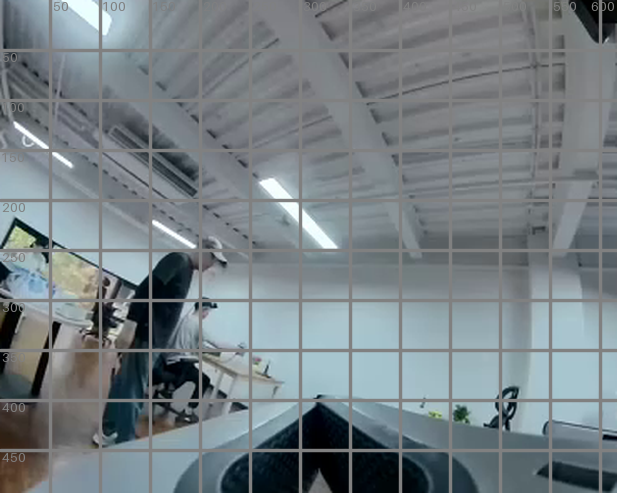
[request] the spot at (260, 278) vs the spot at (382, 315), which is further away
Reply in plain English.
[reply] When the spot at (260, 278) and the spot at (382, 315) are compared by camera distance, the farther is the spot at (260, 278).
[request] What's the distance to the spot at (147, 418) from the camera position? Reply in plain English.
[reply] The depth of the spot at (147, 418) is 6.2 feet.
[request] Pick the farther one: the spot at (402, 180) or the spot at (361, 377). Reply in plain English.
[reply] Comparing the spot at (402, 180) with the spot at (361, 377), the object at greater depth is the spot at (361, 377).
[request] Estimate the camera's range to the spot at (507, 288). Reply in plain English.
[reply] From the look of it, the spot at (507, 288) is 7.6 feet from the camera.
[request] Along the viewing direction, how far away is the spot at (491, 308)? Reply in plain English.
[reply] Seen from the camera, the spot at (491, 308) lies at a depth of 7.7 feet.
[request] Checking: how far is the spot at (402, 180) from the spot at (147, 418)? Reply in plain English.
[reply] From the spot at (402, 180) to the spot at (147, 418) it is 11.3 feet.
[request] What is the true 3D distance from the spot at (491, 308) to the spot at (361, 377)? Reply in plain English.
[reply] Between the spot at (491, 308) and the spot at (361, 377), the distance is 5.7 feet.
